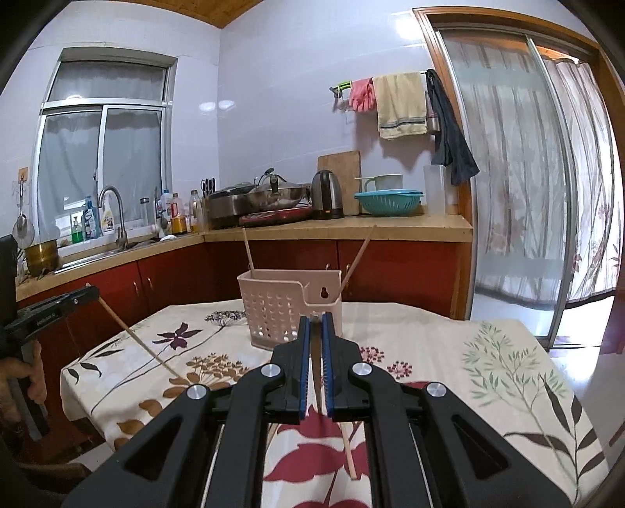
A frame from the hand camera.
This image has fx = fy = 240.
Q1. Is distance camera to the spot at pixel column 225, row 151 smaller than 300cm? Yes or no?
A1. yes

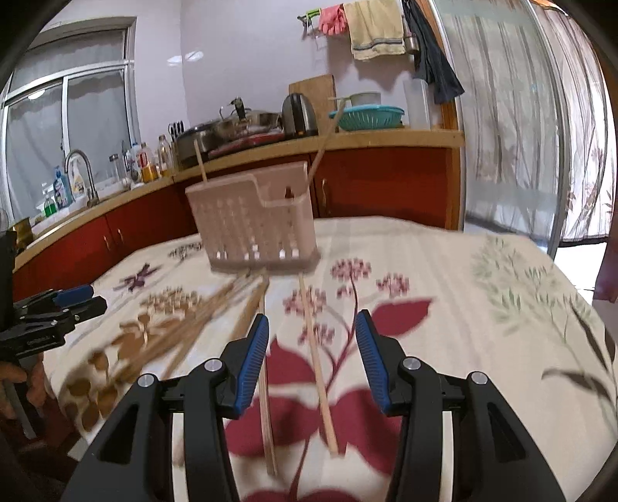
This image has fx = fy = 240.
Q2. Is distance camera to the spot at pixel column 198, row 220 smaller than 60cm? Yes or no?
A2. yes

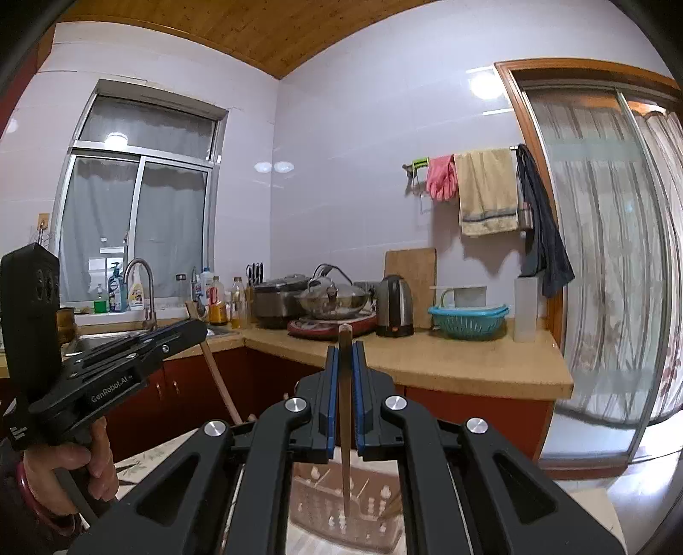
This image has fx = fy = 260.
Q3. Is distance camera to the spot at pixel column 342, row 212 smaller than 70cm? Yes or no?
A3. no

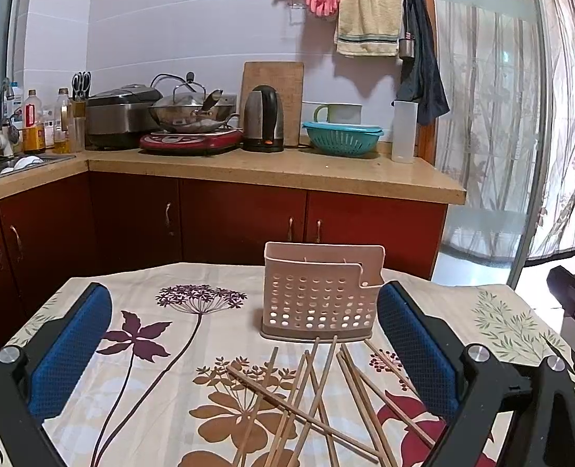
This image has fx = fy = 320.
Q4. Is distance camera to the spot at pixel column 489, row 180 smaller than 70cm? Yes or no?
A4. no

